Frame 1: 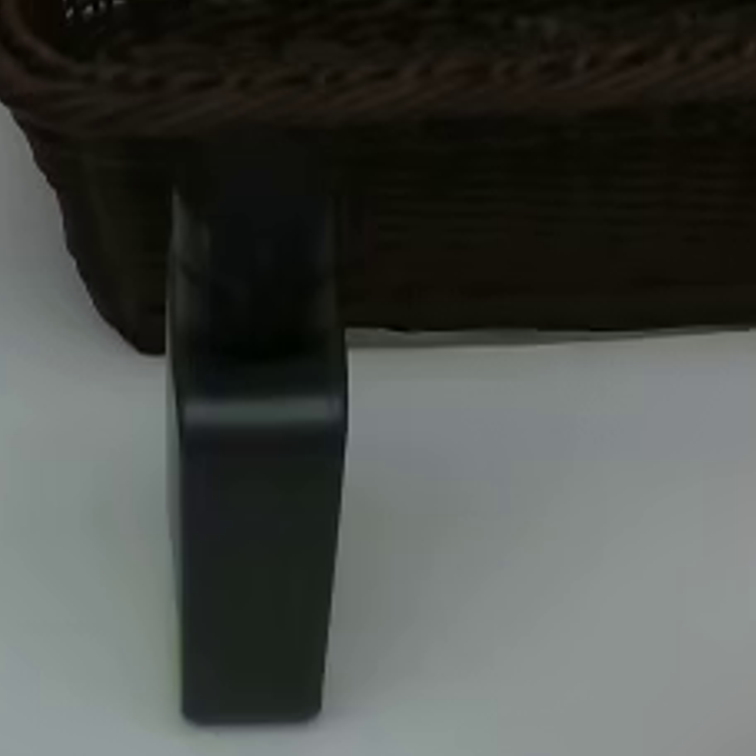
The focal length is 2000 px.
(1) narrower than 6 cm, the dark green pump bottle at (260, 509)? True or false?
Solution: true
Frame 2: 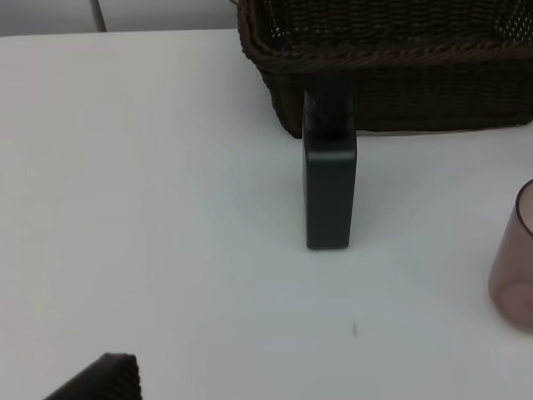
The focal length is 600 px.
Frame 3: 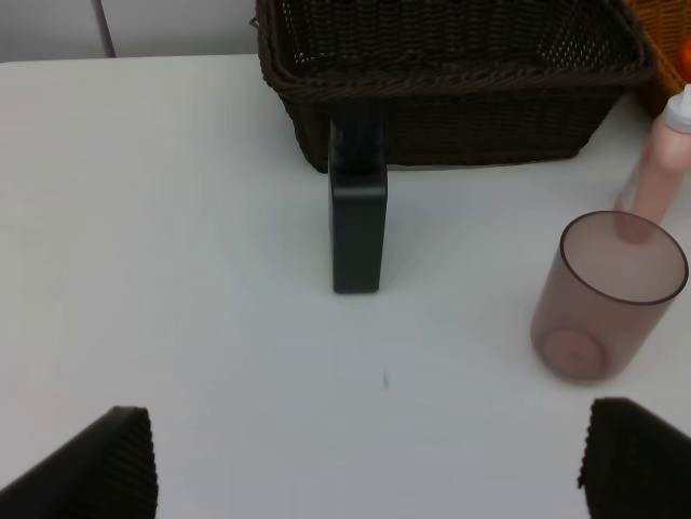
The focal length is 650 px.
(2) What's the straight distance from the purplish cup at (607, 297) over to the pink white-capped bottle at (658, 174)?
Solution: around 14.7 cm
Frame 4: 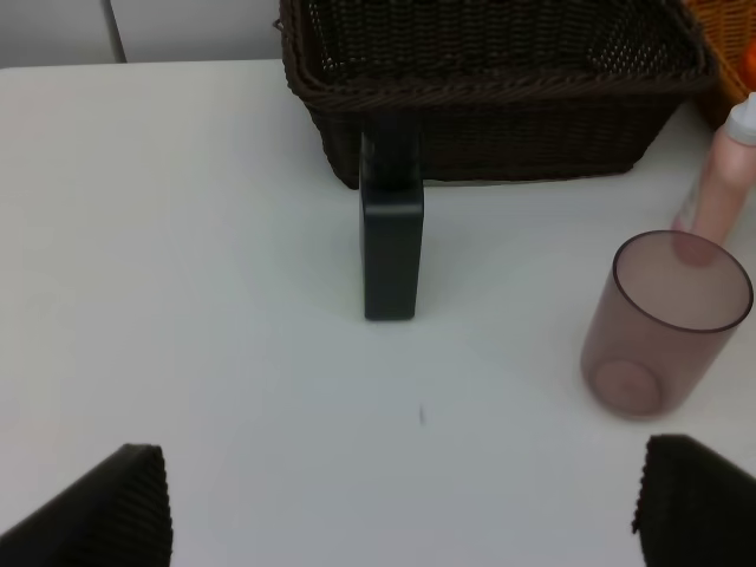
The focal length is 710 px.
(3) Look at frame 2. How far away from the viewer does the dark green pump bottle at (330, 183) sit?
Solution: around 40.2 cm
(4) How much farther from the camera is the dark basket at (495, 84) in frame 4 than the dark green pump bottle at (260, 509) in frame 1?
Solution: 6.6 cm
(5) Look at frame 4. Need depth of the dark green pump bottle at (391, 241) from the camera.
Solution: around 40.1 cm
